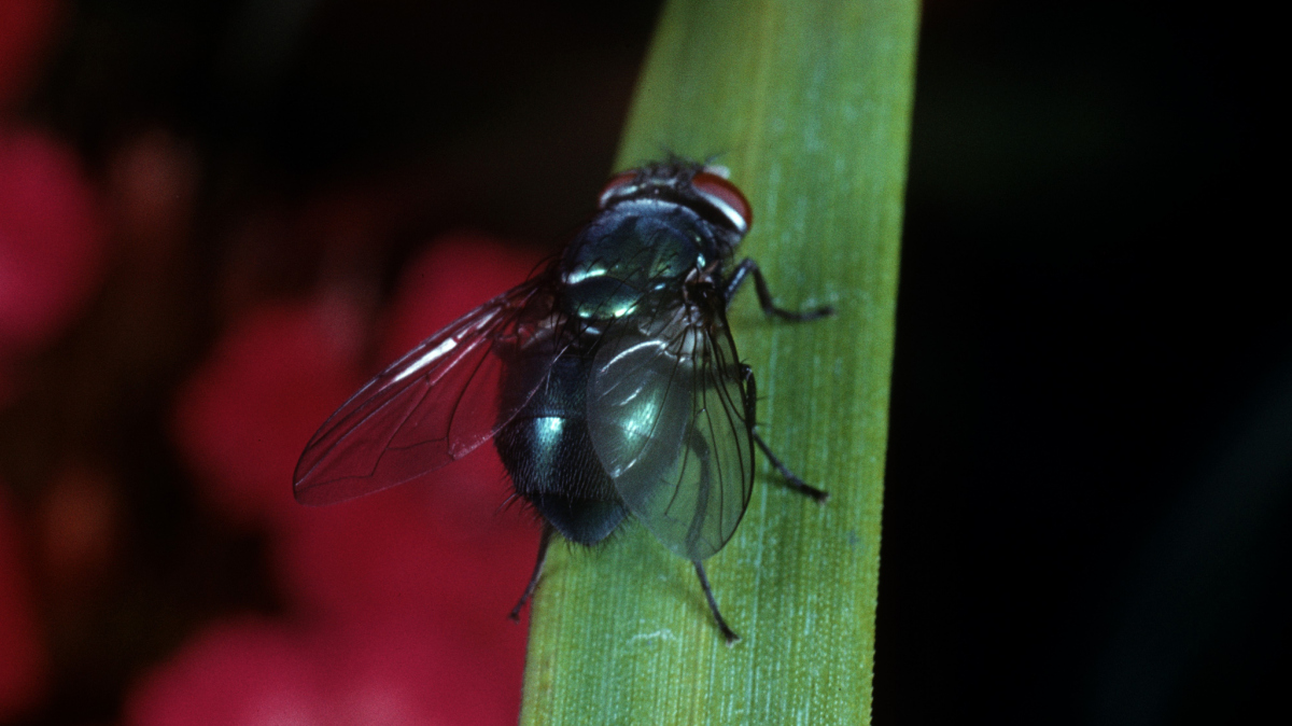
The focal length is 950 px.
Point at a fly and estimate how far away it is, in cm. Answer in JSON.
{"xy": [589, 380], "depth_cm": 2.2}
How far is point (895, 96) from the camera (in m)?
0.03
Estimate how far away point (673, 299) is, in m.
0.02
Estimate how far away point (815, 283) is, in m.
0.03
